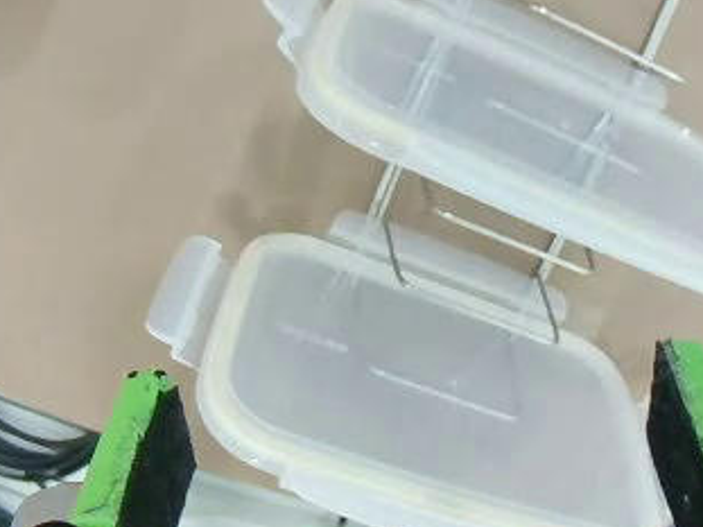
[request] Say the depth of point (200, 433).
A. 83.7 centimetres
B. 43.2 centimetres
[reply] B
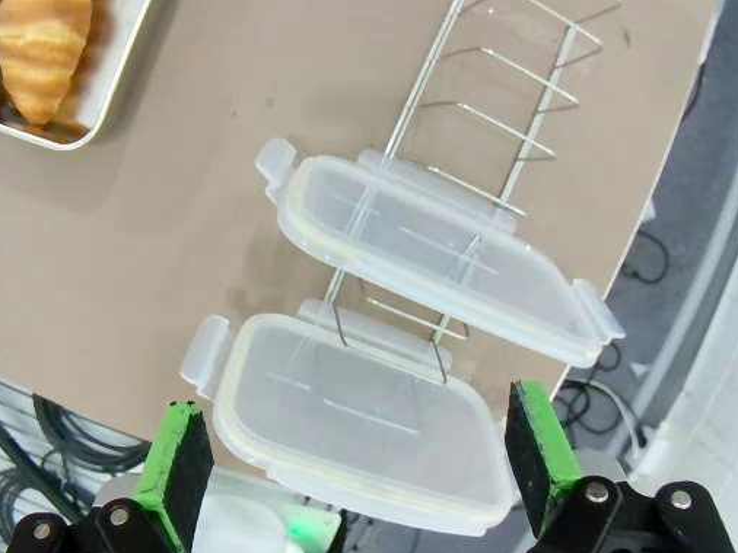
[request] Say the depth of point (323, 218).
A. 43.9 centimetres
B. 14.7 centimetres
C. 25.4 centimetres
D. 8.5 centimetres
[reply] C
